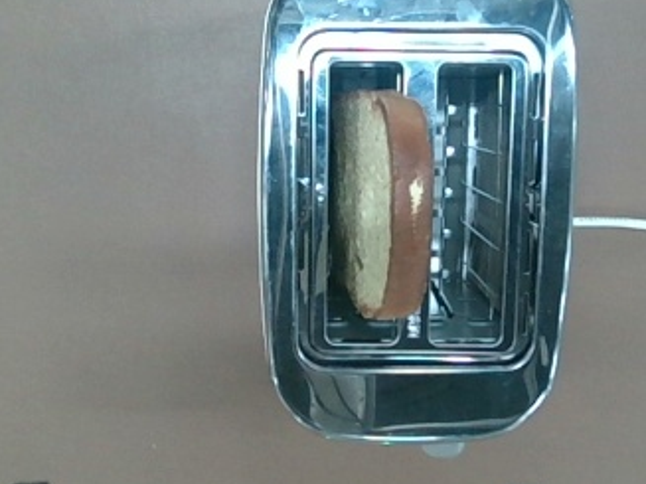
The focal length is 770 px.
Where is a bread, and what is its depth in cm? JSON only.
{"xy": [382, 155], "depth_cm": 33.6}
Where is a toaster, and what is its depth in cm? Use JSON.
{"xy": [457, 26], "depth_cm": 35.9}
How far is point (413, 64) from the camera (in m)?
0.36
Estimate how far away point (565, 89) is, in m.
0.37
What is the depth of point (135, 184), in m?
0.55
